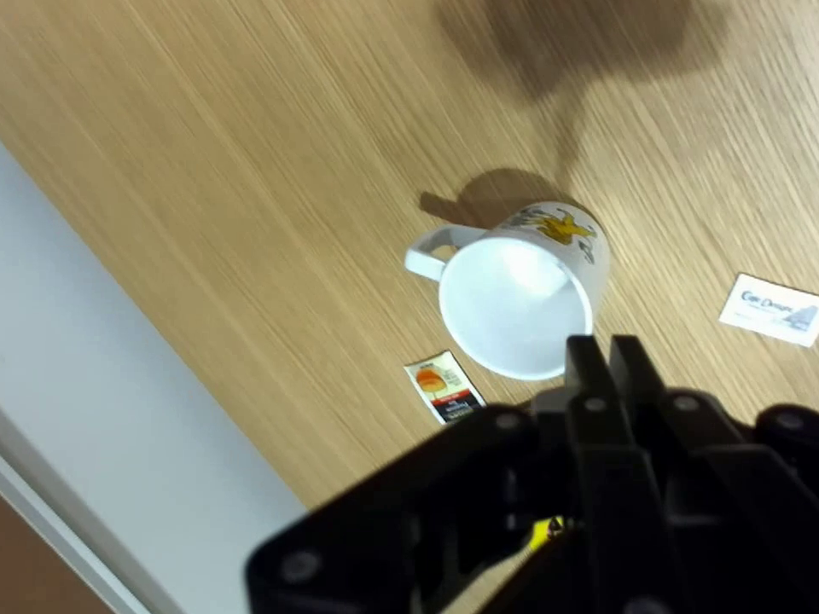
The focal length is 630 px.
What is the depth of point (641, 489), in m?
0.09
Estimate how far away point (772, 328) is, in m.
0.39
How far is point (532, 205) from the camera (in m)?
0.41
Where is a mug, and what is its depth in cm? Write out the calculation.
Location: (518, 316)
Endpoints: (442, 316), (607, 275)
Size in pixels = √((607 − 442)² + (316 − 275)²) = 170 px
Real size ≈ 10.2 cm
Distance = focal length × real size ÷ size in pixels = 630 × 10.2 ÷ 170 = 37.8 cm
